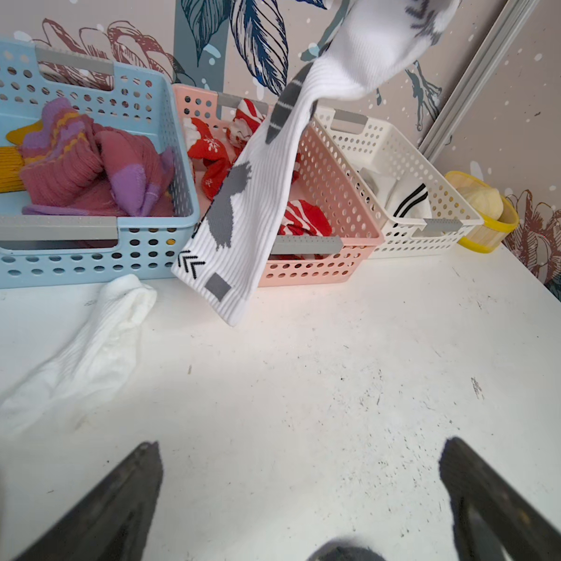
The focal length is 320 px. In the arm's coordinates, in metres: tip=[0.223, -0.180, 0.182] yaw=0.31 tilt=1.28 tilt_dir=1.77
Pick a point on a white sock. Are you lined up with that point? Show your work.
White sock: at (85, 375)
Spot straight below the gripper: (209, 540)
Offset right in the image ≈ -0.109 m
Offset up in the image ≈ 0.084 m
Image right, in the arm's axes = (cos(yaw), sin(yaw)) = (cos(0.31), sin(0.31)) = (0.952, 0.305)
Image up, in the arm's axes = (-sin(yaw), cos(yaw)) = (-0.305, 0.952)
Move = offset right * image right + offset up * image up = -0.109 * (0.952, 0.305) + 0.084 * (-0.305, 0.952) = (-0.129, 0.047) m
Goal = tip + move = (0.223, -0.180) + (-0.129, 0.047) = (0.094, -0.133) m
Length of the move = sqrt((-0.129)^2 + 0.047^2) = 0.137 m
Lined up (within 0.02 m)? 0.137 >= 0.02, so no
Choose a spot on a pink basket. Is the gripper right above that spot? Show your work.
Pink basket: at (328, 180)
Spot straight below the gripper: (209, 540)
Offset right in the image ≈ 0.090 m
Offset up in the image ≈ 0.386 m
Image right, in the arm's axes = (cos(yaw), sin(yaw)) = (cos(0.31), sin(0.31)) = (0.952, 0.305)
Image up, in the arm's axes = (-sin(yaw), cos(yaw)) = (-0.305, 0.952)
Move = offset right * image right + offset up * image up = 0.090 * (0.952, 0.305) + 0.386 * (-0.305, 0.952) = (-0.032, 0.395) m
Goal = tip + move = (0.223, -0.180) + (-0.032, 0.395) = (0.191, 0.215) m
Length of the move = sqrt((-0.032)^2 + 0.395^2) = 0.396 m
Lined up (within 0.02 m)? 0.396 >= 0.02, so no
